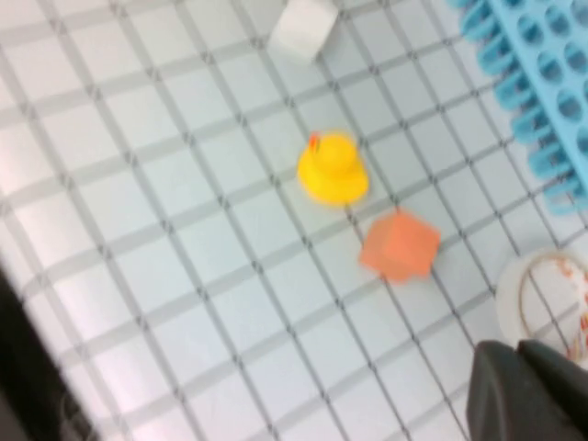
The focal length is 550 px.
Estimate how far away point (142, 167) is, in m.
0.355
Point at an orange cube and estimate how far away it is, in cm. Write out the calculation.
Position in the image: (401, 245)
Edges: (370, 230), (431, 264)
Size in the image = √((431 - 370)² + (264 - 230)²) = 70 px
True size ≈ 4.7 cm
Distance = focal length · true size / size in the image = 550 · 4.7 / 70 = 36.9 cm
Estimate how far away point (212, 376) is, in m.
0.344
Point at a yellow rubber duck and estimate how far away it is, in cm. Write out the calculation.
Position in the image: (332, 172)
Edges: (316, 134), (344, 204)
Size in the image = √((344 - 316)² + (204 - 134)²) = 75 px
True size ≈ 5.3 cm
Distance = focal length · true size / size in the image = 550 · 5.3 / 75 = 38.9 cm
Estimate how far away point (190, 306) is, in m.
0.348
